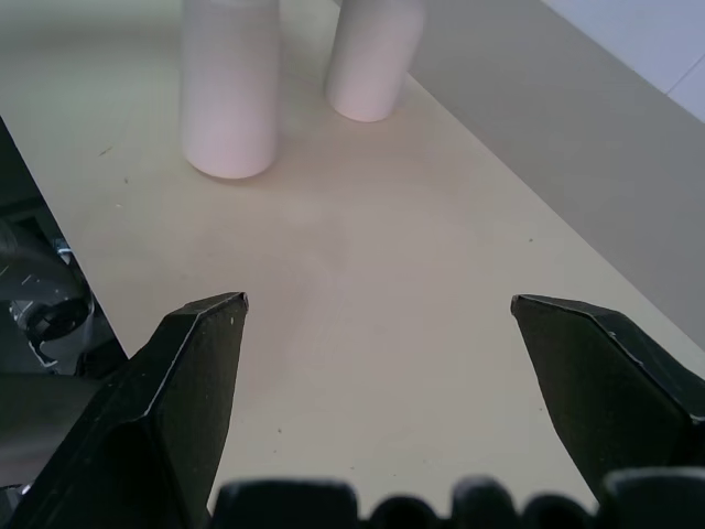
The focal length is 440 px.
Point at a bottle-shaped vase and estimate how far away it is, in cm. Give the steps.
Position in the image: (373, 55)
Opposite edges: (333, 48), (410, 65)
Apparent span = sqrt((410 - 333)^2 + (65 - 48)^2) = 79 px
Actual span: about 7.7 cm
Distance from the camera = focal length * actual span / apparent span = 440 * 7.7 / 79 = 42.9 cm
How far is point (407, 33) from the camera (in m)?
0.39
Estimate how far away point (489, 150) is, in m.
0.50
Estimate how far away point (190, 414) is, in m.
0.07
